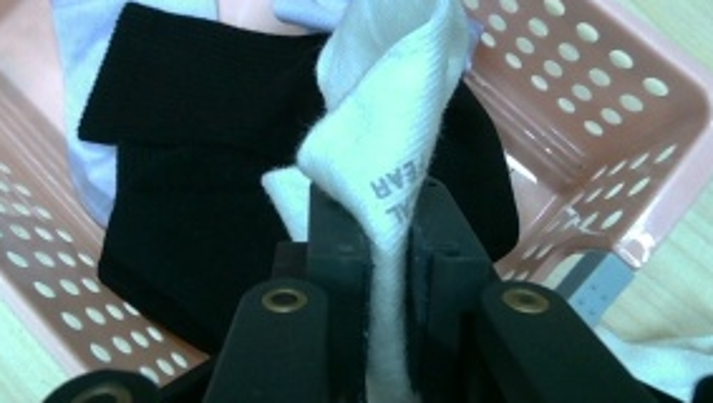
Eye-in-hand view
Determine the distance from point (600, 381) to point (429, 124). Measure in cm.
4.2 centimeters.
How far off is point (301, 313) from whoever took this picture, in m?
0.067 meters.
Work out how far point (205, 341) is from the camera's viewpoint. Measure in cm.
22.7 centimeters.
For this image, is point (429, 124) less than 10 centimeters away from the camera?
Yes.
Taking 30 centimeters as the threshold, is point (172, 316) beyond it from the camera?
No.
